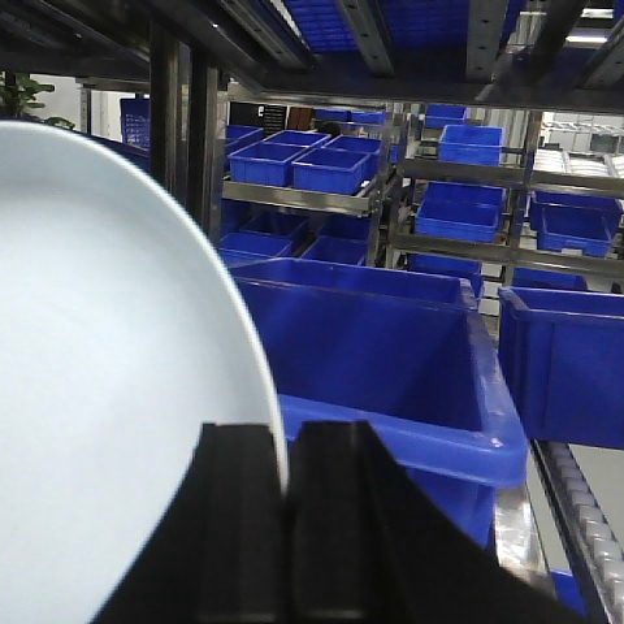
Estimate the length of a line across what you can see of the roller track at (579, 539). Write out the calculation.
Real size ≈ 4.5 cm
Edges: (563, 546), (609, 527)
Size in pixels = √((609 − 563)² + (546 − 527)²) = 50 px
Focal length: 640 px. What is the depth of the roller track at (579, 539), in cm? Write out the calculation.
Distance from the camera = focal length × real size ÷ size in pixels = 640 × 4.5 ÷ 50 = 57.6 cm
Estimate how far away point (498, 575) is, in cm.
7.3
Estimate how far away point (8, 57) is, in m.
1.108
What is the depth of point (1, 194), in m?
0.180
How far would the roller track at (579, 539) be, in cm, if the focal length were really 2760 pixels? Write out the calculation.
Distance from the camera = focal length × real size ÷ size in pixels = 2760 × 4.5 ÷ 50 = 248.4 cm
